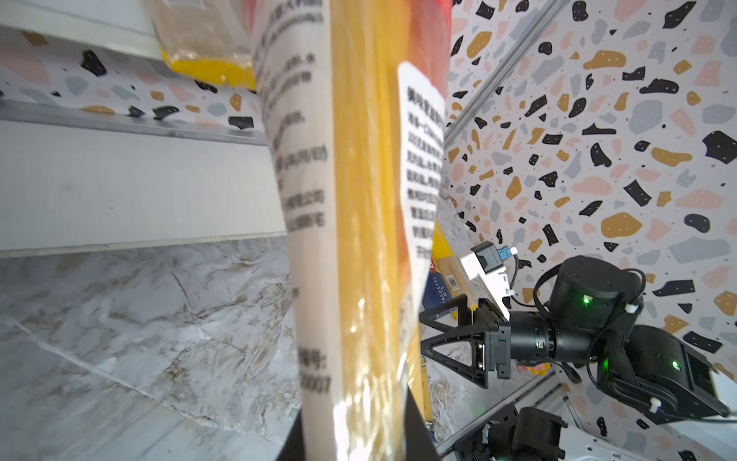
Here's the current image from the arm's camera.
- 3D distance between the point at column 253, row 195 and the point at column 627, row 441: 98 cm
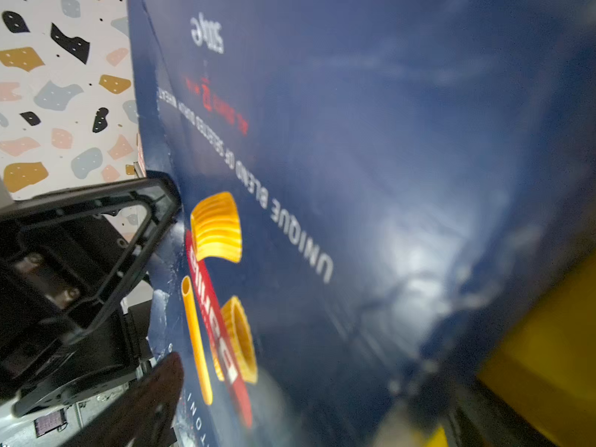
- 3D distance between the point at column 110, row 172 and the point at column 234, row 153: 53 cm
